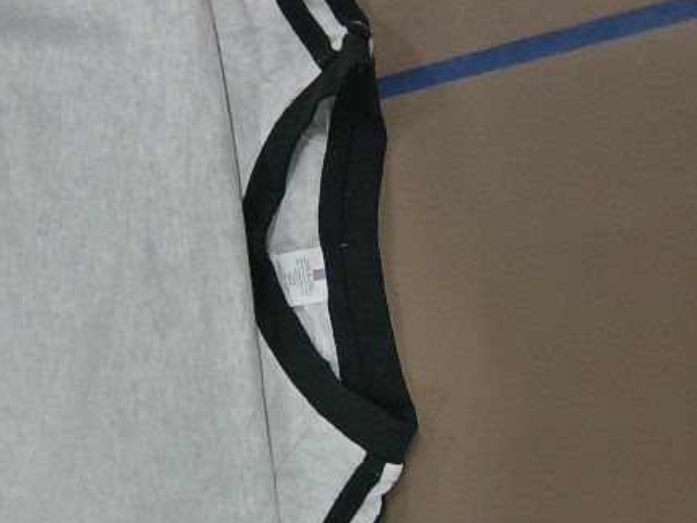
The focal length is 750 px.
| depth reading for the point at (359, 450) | 336 millimeters |
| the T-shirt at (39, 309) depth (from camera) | 406 millimeters |
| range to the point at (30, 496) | 404 millimeters |
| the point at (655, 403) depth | 295 millimeters |
